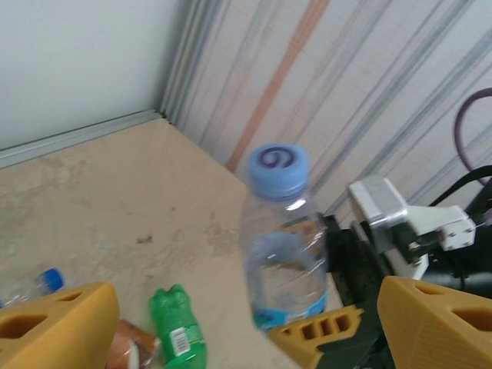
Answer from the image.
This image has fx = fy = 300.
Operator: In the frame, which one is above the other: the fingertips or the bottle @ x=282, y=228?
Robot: The bottle @ x=282, y=228.
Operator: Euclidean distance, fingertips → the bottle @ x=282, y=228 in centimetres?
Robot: 7.9 centimetres.
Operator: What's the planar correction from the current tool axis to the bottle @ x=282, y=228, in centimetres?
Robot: 2.1 centimetres right; 2.6 centimetres down.
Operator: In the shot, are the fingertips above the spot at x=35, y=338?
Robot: Yes.
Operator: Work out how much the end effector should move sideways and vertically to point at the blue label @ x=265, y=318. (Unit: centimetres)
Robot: 1.4 centimetres right; 10.4 centimetres down.
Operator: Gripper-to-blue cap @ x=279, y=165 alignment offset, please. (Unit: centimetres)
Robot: 1.7 centimetres right; 1.2 centimetres up.
